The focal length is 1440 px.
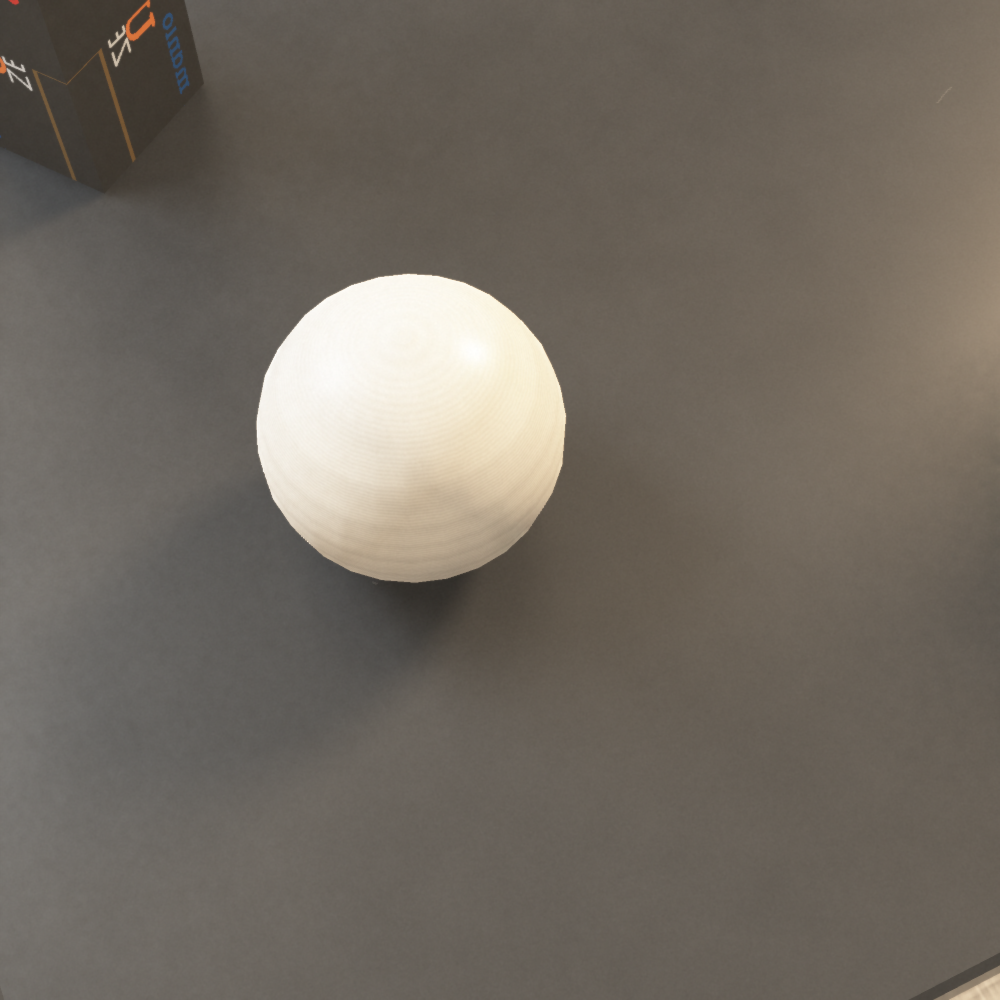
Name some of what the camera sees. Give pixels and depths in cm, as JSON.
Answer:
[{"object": "ball", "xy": [411, 428], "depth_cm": 28.1}]

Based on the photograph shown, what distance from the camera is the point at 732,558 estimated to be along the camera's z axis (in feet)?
1.10

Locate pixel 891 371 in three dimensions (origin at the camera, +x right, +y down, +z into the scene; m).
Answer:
(0.098, -0.032, 0.362)

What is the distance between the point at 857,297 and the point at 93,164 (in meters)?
0.20

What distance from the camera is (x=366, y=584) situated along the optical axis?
332 millimetres

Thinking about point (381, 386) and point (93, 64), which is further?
point (93, 64)

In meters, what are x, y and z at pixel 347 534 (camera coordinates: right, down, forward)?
(-0.031, 0.007, 0.292)

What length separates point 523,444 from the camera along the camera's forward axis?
291 millimetres

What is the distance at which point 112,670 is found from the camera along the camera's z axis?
0.32m

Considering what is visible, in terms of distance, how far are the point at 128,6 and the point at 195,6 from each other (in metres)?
0.07

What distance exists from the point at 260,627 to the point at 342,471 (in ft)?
0.20

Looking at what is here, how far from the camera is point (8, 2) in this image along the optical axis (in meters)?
0.34

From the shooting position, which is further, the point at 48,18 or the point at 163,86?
the point at 163,86

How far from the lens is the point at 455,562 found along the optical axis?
0.30m

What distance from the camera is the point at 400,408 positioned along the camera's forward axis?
281 millimetres

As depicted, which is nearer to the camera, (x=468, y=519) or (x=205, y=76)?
(x=468, y=519)

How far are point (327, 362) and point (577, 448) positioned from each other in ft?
0.28

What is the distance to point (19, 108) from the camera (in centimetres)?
37.8
